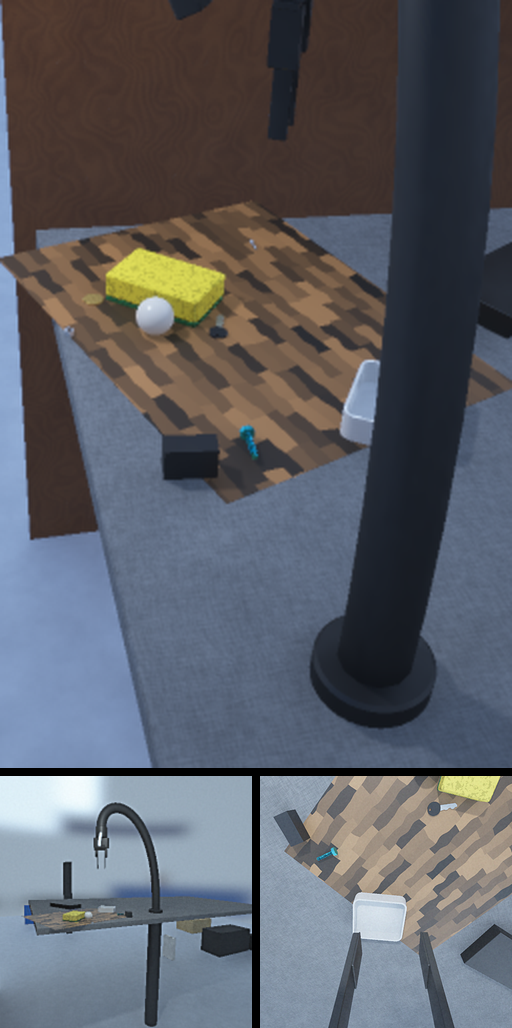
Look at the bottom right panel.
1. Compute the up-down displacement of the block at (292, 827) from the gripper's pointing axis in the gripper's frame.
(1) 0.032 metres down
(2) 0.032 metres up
(2)
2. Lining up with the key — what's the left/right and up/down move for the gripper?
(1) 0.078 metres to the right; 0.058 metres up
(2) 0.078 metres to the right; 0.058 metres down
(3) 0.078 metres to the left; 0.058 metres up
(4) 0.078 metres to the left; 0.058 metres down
(1)
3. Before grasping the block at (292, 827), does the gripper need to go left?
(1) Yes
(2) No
(1)
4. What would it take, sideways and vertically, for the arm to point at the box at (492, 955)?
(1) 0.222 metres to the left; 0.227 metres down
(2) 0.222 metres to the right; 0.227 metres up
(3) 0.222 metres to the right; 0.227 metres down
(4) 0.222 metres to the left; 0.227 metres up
(3)
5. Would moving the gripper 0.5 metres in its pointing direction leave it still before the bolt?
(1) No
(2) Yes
(1)
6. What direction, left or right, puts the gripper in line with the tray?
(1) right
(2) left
(2)
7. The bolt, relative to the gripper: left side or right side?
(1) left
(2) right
(1)
